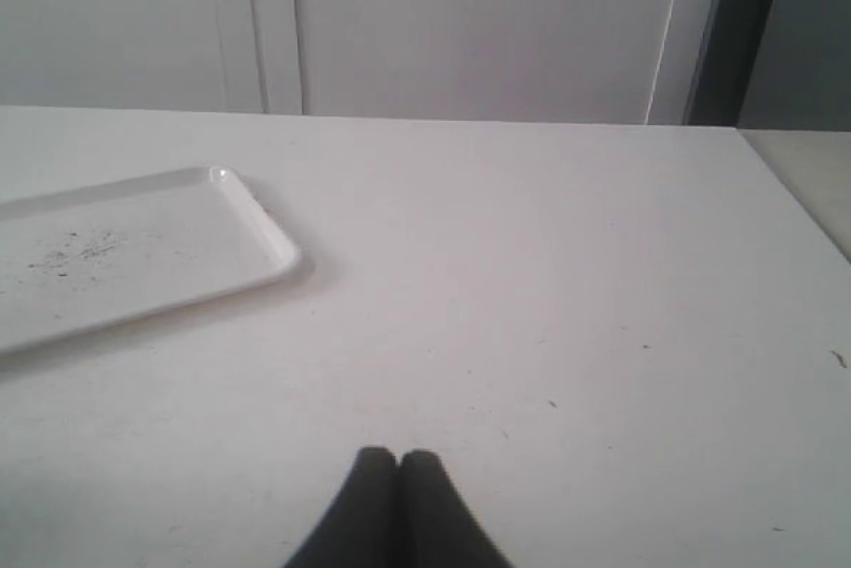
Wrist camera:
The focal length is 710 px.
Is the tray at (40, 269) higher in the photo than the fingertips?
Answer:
Yes.
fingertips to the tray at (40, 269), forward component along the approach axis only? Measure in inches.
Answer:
Counting only the direction the gripper points, the tray is ahead of the jaw tips by 14.1 inches.
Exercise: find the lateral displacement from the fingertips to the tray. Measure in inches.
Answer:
To line the gripper up with the tray, it needs to move 9.2 inches left.
